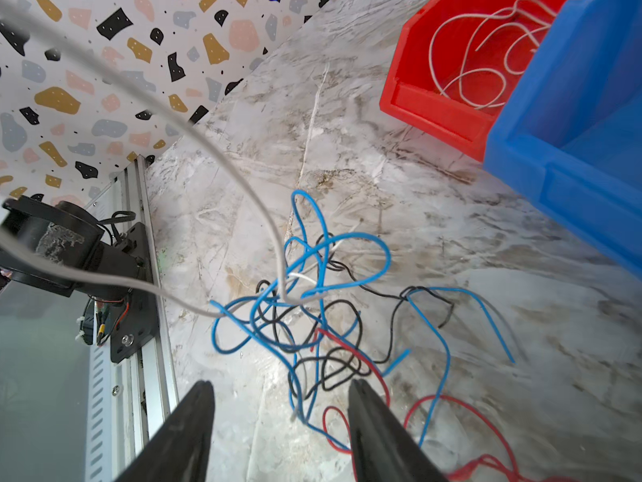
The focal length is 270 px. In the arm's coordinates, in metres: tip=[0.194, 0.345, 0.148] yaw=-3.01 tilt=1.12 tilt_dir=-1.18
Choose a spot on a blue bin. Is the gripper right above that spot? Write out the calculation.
Blue bin: at (580, 148)
Going straight down, the gripper lands at: (368, 415)
Error right in the picture ≈ 0.184 m
Error up in the picture ≈ 0.155 m
Picture right, in the arm's axes = (cos(yaw), sin(yaw)) = (cos(-3.01), sin(-3.01)) = (-0.991, -0.131)
Picture up, in the arm's axes = (-sin(yaw), cos(yaw)) = (0.131, -0.991)
Move = error right × picture right + error up × picture up = 0.184 × (-0.991, -0.131) + 0.155 × (0.131, -0.991) = (-0.162, -0.178) m
New position = tip + move = (0.194, 0.345) + (-0.162, -0.178) = (0.032, 0.167) m
Distance to move = √((-0.162)² + (-0.178)²) = 0.241 m
Lined up (within 0.02 m)? 0.241 ≥ 0.02, so no
